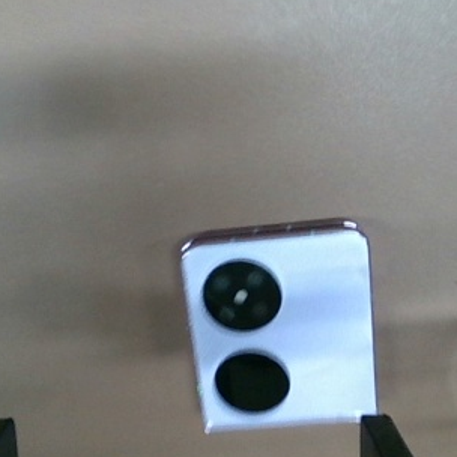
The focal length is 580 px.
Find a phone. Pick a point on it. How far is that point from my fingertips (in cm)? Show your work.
Where the fingertips would meet: pixel (189, 426), depth ≈ 16.4 cm
Phone: pixel (275, 293), depth ≈ 24.6 cm
Forward = object depth - fingertip depth = 24.6 - 16.4 = 8.2 cm
Right of the fingertips ≈ 3.1 cm
Down from the fingertips ≈ -2.6 cm
Distance = √(forward² + right² + down²) = √(8.2² + 3.1² + (-2.6)²) = 9.1 cm
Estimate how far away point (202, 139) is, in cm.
24.3
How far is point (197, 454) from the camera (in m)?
0.286
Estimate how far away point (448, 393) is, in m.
0.270
